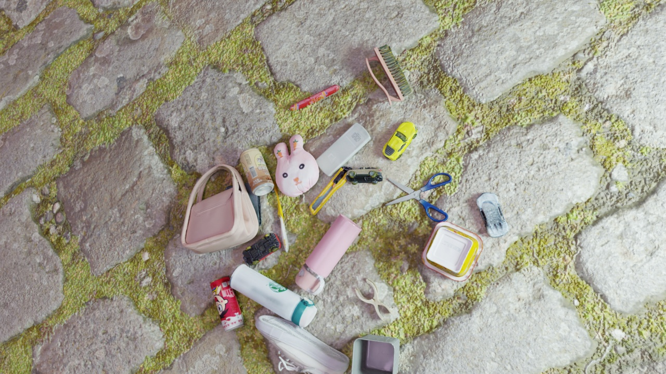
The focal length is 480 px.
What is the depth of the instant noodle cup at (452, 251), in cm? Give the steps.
Opposite edges: (427, 241), (476, 263)
True span ~ 11.7 cm
Span in the image = sqrt((476 - 427)**2 + (263 - 241)**2) = 54 px
Depth = focal length * true span / span in the image = 480 * 11.7 / 54 = 104.0 cm
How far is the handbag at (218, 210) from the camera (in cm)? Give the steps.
Opposite edges: (220, 164), (220, 250)
True span ~ 22.4 cm
Span in the image = 250 - 164 = 86 px
Depth = focal length * true span / span in the image = 480 * 22.4 / 86 = 125.0 cm
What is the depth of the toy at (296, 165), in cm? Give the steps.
Opposite edges: (295, 134), (295, 197)
True span ~ 16.1 cm
Span in the image = 197 - 134 = 63 px
Depth = focal length * true span / span in the image = 480 * 16.1 / 63 = 122.7 cm
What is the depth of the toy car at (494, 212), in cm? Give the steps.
Opposite edges: (484, 192), (500, 236)
True span ~ 10.4 cm
Span in the image = sqrt((500 - 484)**2 + (236 - 192)**2) = 47 px
Depth = focal length * true span / span in the image = 480 * 10.4 / 47 = 106.2 cm
